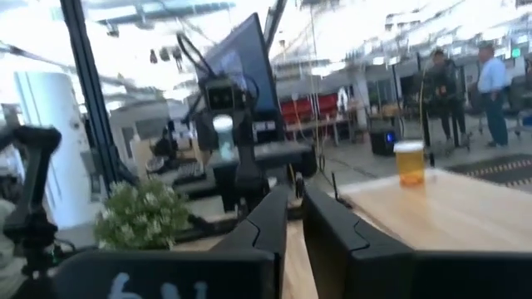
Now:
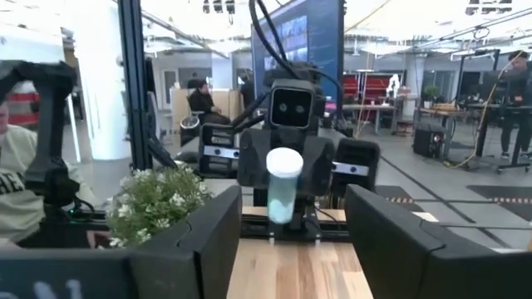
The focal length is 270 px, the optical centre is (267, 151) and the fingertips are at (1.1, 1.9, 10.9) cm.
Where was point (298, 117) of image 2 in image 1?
[228, 103]
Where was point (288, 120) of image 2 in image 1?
[222, 105]
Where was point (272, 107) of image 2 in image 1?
[209, 101]
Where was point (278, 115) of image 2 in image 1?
[214, 105]
